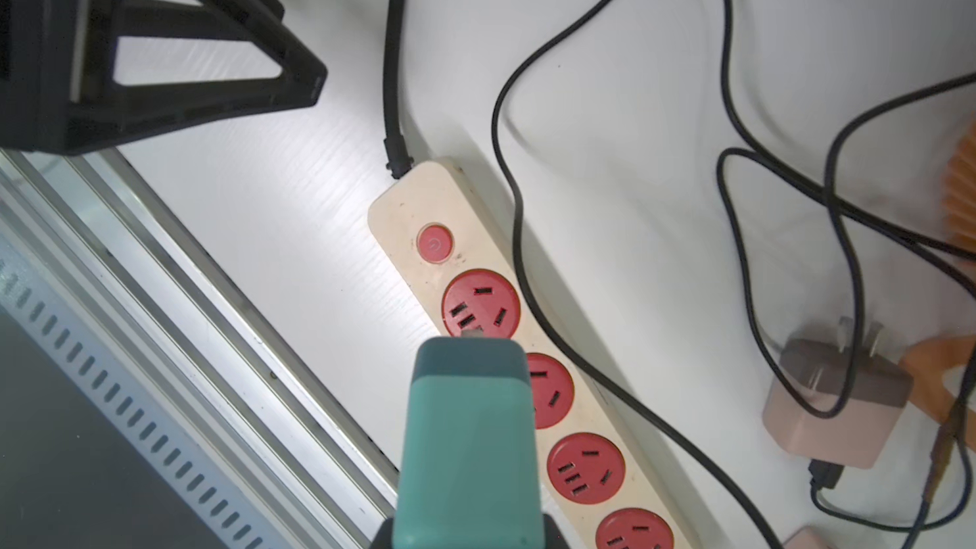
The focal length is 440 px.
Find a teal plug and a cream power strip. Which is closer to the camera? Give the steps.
Teal plug: pixel (466, 516), depth ≈ 7.3 cm
Cream power strip: pixel (436, 231), depth ≈ 19.6 cm
Comparison: 7.3 < 19.6
Answer: teal plug
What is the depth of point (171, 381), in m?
0.276
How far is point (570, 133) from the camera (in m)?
0.205
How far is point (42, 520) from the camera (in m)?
0.328
